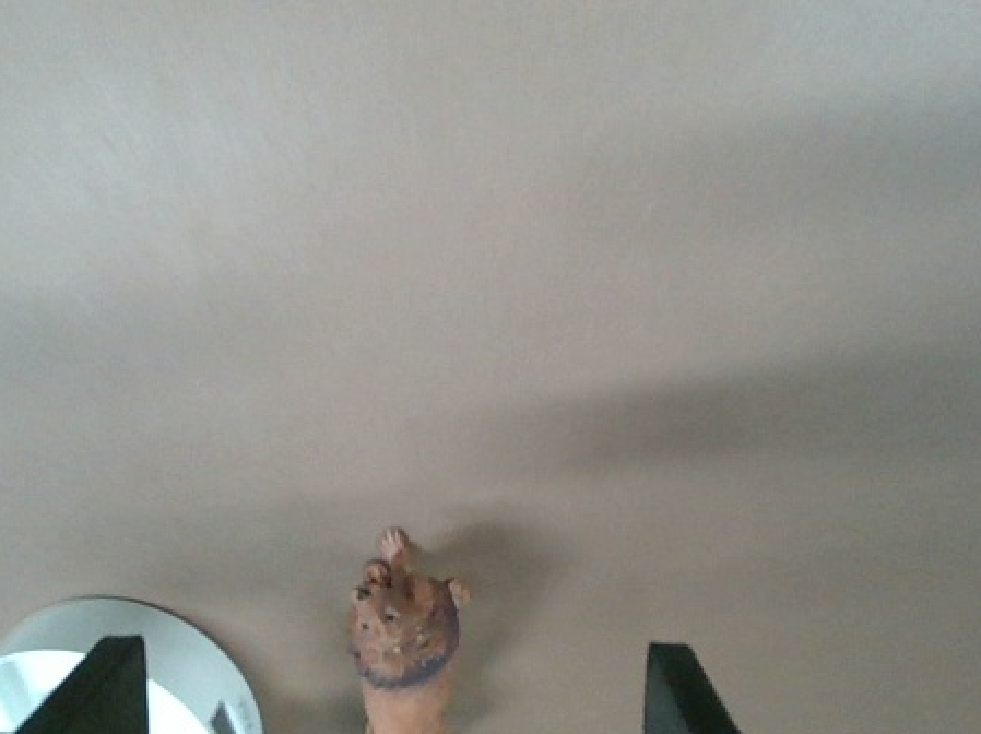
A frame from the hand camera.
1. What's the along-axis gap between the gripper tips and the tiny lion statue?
Approximately 8.1 cm.
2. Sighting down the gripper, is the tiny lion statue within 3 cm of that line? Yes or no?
Yes.
